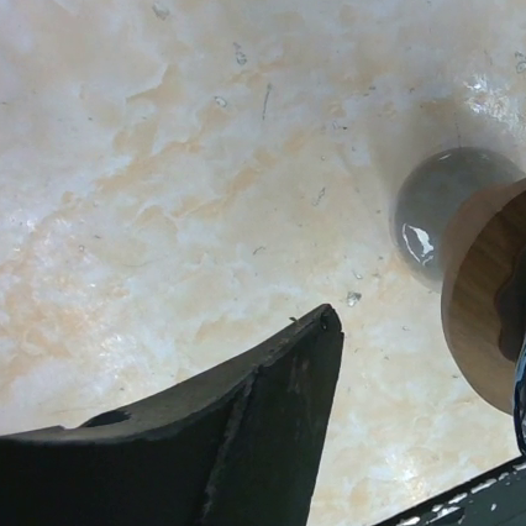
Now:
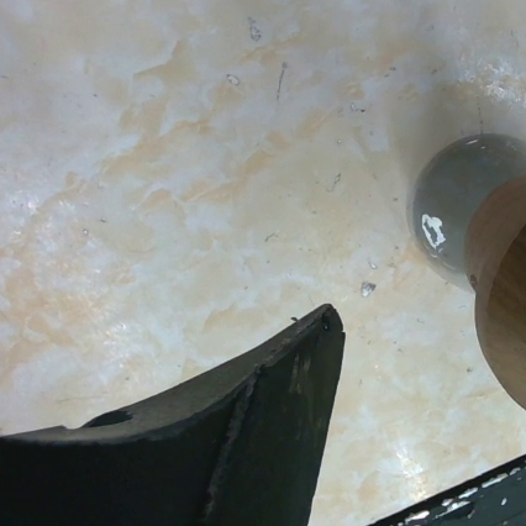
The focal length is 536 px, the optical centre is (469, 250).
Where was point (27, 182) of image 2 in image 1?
[26, 201]
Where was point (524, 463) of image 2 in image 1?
[512, 468]
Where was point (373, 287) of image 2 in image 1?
[359, 296]
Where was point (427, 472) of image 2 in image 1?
[417, 478]
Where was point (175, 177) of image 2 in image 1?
[167, 194]
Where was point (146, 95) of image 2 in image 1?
[138, 118]
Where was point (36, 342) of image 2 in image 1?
[34, 355]
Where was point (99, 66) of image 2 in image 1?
[94, 91]
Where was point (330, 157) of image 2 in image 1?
[314, 172]
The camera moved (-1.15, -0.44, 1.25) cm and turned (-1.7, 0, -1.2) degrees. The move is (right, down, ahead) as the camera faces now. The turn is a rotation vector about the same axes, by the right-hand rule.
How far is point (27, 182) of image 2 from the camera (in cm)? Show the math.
In image 1: (26, 201)
Lens distortion: too large to triangulate
Depth by eye ≈ 24.3 cm
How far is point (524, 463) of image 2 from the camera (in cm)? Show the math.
In image 1: (512, 468)
Lens distortion: small
Without the rotation = (512, 468) rotated by (1.7, 0, 1.2) degrees = (507, 451)
Shift in x = 507 - 524 = -17 px
Pixels from centre = 507 - 469 = 38 px
Depth = (focal length × move right - pixels from centre × move ahead) / shift = (536 × (-1.15) - 38 × 1.25) / (-17) = (-616.4 - 47.5) / (-17) = -663.9 / (-17) = 39.1 cm
